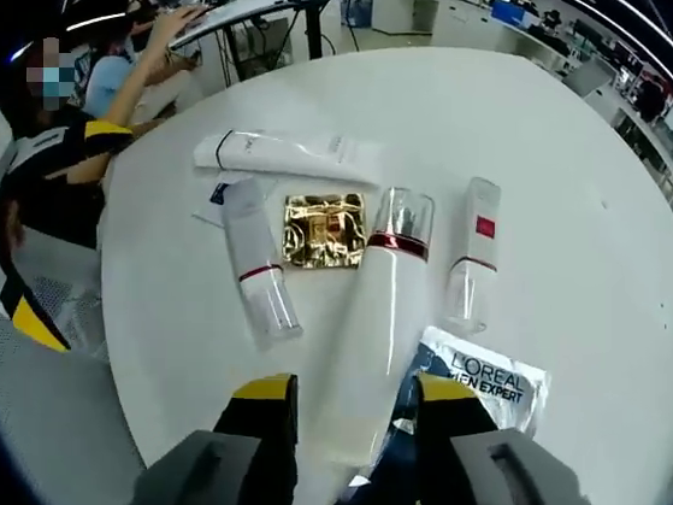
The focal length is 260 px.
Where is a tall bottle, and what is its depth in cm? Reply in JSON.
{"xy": [388, 313], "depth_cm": 12.8}
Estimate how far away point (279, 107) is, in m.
0.271
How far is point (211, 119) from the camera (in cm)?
26.9
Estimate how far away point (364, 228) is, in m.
0.194
